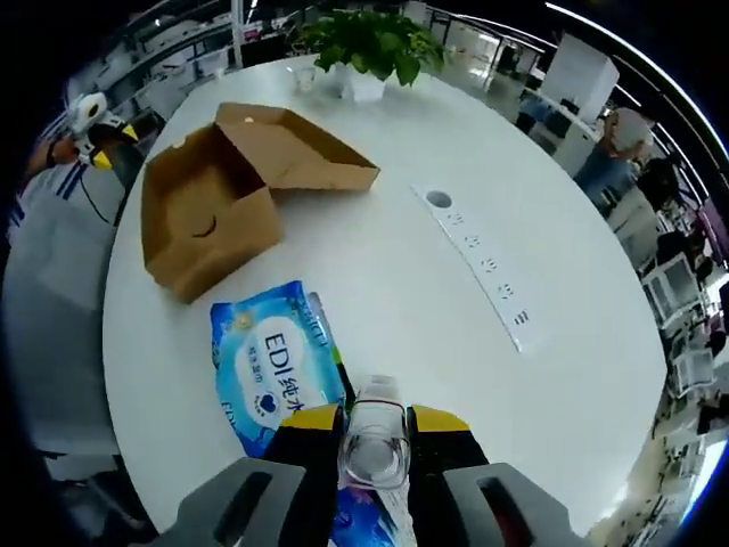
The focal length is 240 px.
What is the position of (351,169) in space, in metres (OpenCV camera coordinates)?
(-0.027, -0.147, 0.258)

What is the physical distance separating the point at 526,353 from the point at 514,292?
0.086m

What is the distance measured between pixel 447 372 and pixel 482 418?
7.0 cm

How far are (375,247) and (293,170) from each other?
0.136 m

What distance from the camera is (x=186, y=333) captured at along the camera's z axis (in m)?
0.219

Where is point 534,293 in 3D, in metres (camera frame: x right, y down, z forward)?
(0.234, 0.000, 0.298)

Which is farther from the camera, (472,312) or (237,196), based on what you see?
(237,196)

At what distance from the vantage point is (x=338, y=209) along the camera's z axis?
31.6cm

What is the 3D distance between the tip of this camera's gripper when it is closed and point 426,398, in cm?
11.8

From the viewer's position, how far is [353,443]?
8.0cm

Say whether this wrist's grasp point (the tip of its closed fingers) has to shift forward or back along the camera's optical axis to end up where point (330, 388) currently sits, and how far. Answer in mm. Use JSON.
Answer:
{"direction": "forward", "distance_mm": 63}

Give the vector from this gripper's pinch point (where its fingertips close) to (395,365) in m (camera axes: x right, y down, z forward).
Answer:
(0.010, 0.018, 0.110)

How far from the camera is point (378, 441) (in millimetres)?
81

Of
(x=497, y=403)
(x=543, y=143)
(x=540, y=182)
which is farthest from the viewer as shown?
(x=543, y=143)

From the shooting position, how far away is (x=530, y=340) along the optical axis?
10.45 inches

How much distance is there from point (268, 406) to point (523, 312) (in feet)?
1.044

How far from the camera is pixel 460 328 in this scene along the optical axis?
262 mm

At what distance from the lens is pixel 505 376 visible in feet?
0.796

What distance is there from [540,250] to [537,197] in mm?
167

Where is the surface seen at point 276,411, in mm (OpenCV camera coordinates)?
(-84, 101, 176)

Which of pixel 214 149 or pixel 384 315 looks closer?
pixel 384 315

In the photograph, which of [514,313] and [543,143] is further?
[543,143]

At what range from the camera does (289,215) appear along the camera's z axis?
30.4 centimetres

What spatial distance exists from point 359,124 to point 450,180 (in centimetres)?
24.9

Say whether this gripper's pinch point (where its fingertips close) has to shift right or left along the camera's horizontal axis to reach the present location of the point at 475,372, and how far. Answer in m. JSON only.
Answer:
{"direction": "right", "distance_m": 0.101}

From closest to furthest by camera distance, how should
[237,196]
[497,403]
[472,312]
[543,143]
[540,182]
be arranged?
1. [497,403]
2. [472,312]
3. [237,196]
4. [540,182]
5. [543,143]

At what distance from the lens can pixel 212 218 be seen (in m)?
0.184
